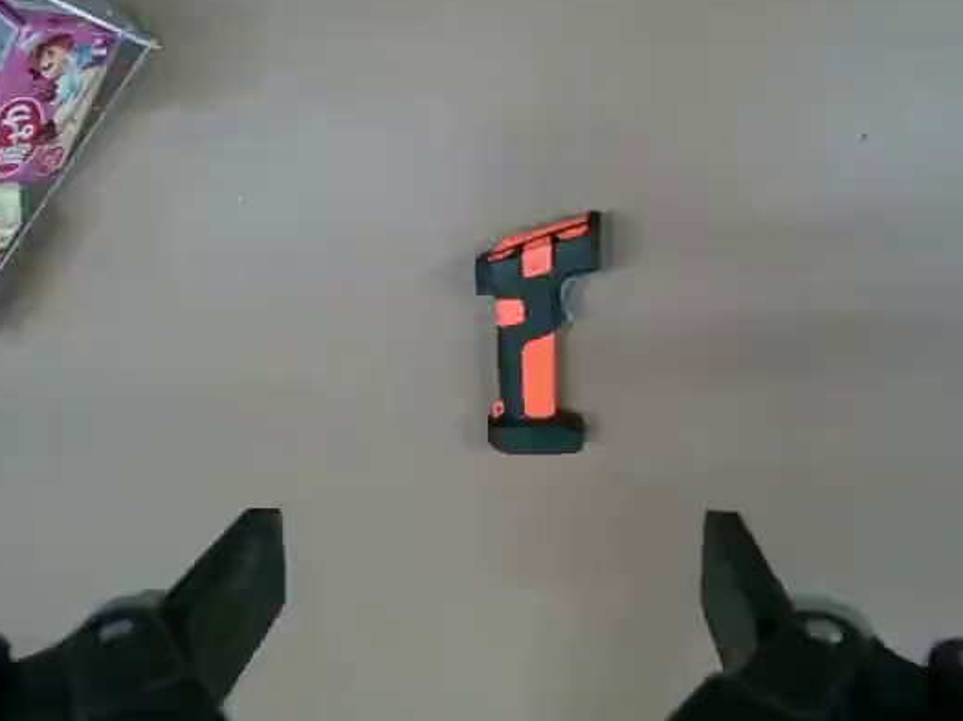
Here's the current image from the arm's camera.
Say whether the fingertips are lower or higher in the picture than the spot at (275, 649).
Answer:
higher
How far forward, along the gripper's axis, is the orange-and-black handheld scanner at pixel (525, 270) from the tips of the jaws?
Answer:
39.2 centimetres
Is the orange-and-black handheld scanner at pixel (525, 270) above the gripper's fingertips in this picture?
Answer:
yes
